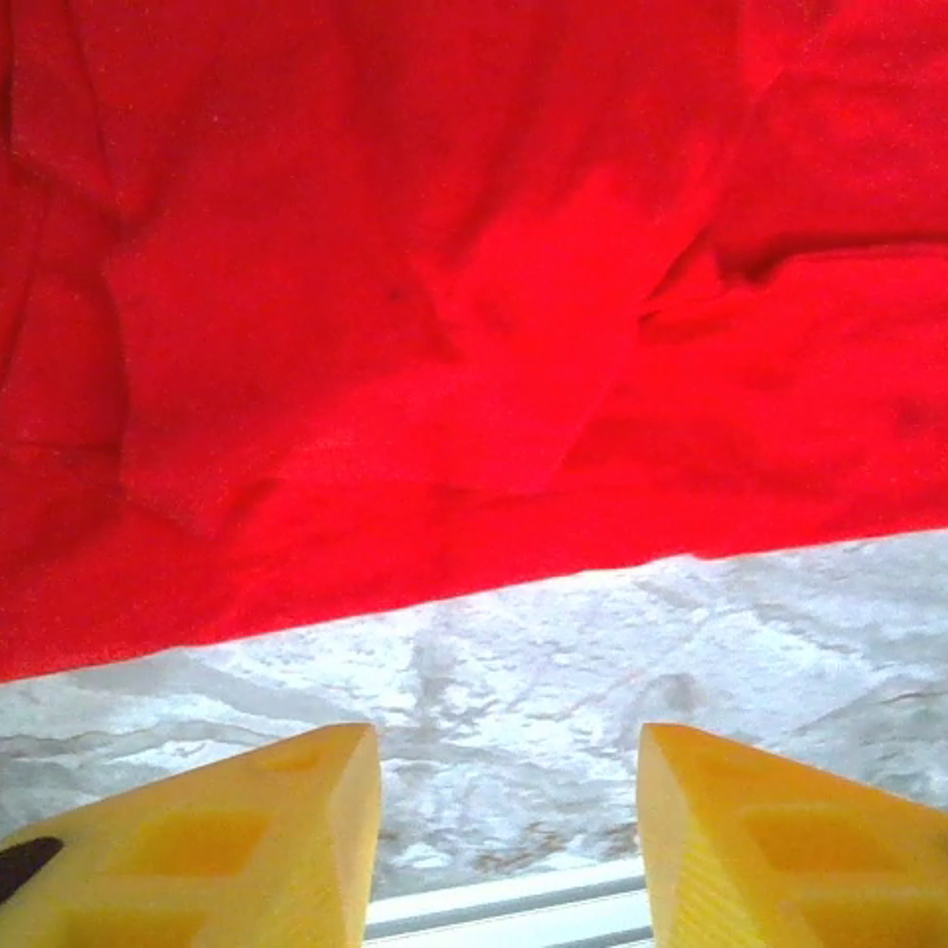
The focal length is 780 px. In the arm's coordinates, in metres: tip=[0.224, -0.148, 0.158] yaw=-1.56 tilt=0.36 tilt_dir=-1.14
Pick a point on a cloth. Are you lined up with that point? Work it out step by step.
Cloth: at (279, 315)
Where the gripper would land: (347, 463)
Gap right in the image: about -0.015 m
Gap up in the image: about 0.042 m
Image right, in the arm's axes = (cos(yaw), sin(yaw)) = (cos(-1.56), sin(-1.56)) = (0.011, -1.000)
Image up, in the arm's axes = (-sin(yaw), cos(yaw)) = (1.000, 0.011)
Move = gap right * image right + gap up * image up = -0.015 * (0.011, -1.000) + 0.042 * (1.000, 0.011) = (0.042, 0.015) m
New position = tip + move = (0.224, -0.148) + (0.042, 0.015) = (0.266, -0.133) m
Length of the move = sqrt(0.042^2 + 0.015^2) = 0.045 m
Lined up (within 0.02 m)? 0.045 >= 0.02, so no
